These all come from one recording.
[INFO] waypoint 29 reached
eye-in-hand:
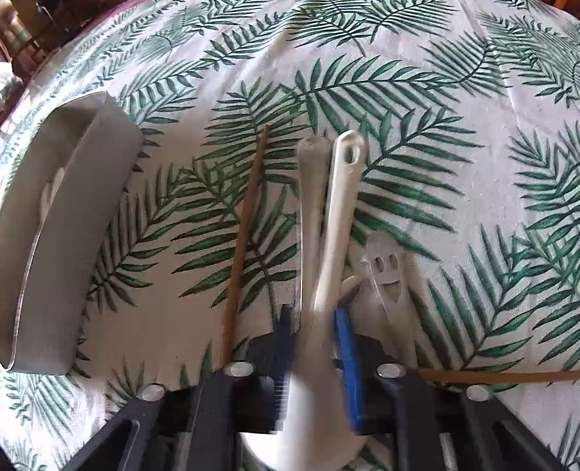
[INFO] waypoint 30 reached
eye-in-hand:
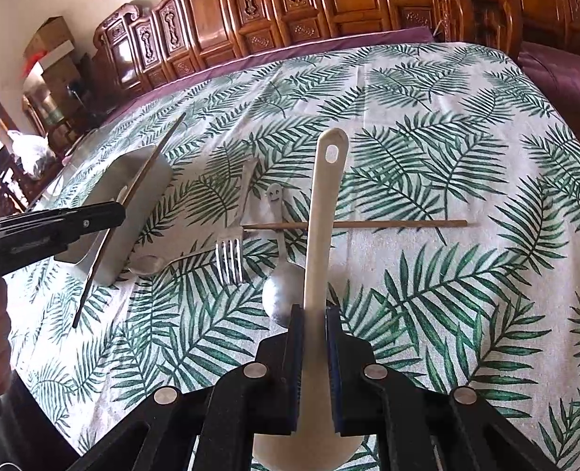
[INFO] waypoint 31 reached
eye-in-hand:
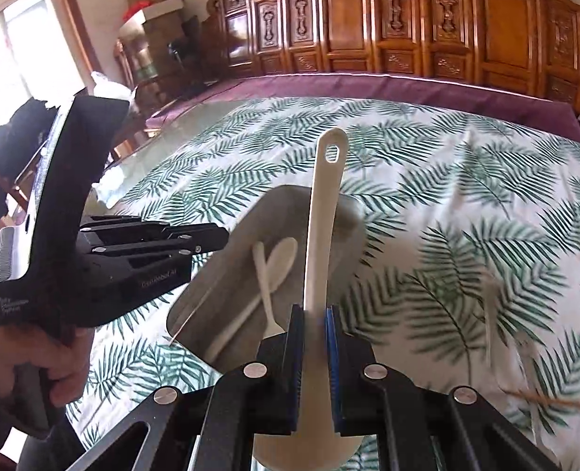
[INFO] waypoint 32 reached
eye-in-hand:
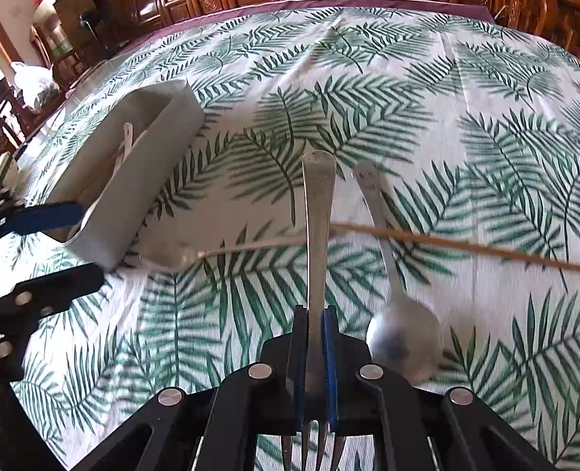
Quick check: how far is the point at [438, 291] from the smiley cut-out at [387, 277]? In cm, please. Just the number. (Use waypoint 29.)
2.5

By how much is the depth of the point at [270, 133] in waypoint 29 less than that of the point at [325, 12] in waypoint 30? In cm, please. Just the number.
77.2

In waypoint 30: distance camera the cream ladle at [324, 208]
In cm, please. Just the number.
11.8

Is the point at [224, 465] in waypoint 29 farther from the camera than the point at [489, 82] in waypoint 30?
no

